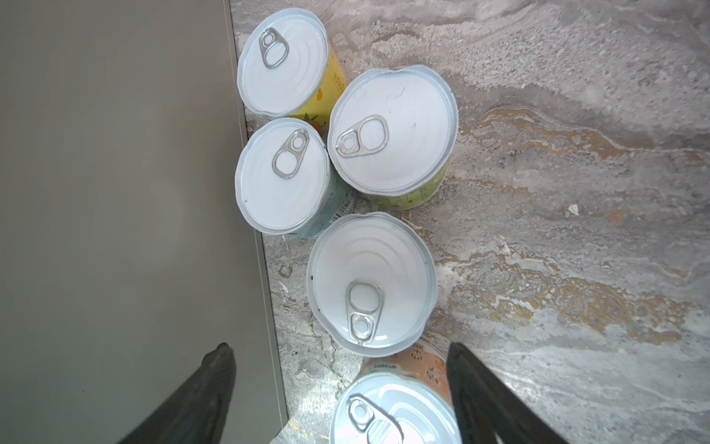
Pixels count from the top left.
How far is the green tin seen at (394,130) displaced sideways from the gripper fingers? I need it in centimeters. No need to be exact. The sideways correction needed to align the end effector with the green tin seen at (394,130) is 4cm right.
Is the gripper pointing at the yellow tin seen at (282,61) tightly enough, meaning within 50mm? no
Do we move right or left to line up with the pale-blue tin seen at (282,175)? Aligning the TCP with the pale-blue tin seen at (282,175) requires a shift to the left.
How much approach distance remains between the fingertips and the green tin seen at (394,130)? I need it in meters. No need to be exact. For the fingertips to be even with the green tin seen at (394,130), the arm must advance 0.09m.
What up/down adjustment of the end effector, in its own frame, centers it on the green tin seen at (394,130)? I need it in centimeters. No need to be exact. The up/down move of the end effector in its own frame that lines it up with the green tin seen at (394,130) is 7cm up.
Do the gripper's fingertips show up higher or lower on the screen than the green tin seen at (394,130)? The gripper's fingertips are lower in the picture.
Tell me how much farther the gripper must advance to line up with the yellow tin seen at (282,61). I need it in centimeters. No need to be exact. Only counting the approach direction, the yellow tin seen at (282,61) is forward of the fingertip plane by 14cm.
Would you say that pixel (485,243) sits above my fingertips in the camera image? Yes.
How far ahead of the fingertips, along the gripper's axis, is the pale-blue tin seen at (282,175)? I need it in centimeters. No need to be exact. The approach depth from the fingertips to the pale-blue tin seen at (282,175) is about 10cm.
